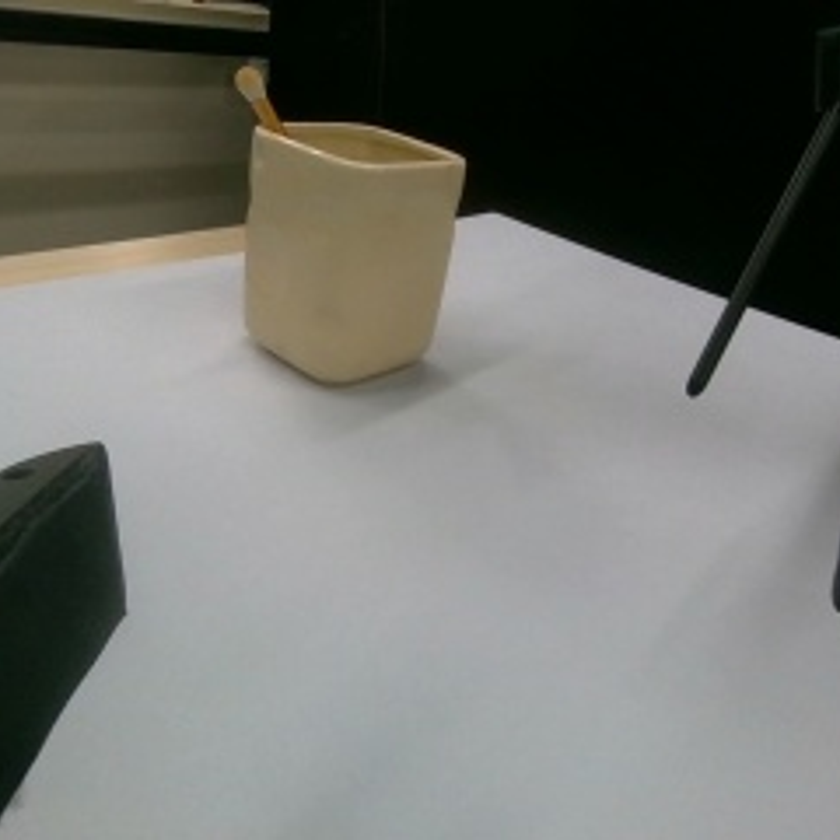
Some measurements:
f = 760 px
the cream square cup seen at <355, 183> breadth - 9.9 centimeters
the cream square cup seen at <355, 183> z distance from camera - 32.1 centimeters
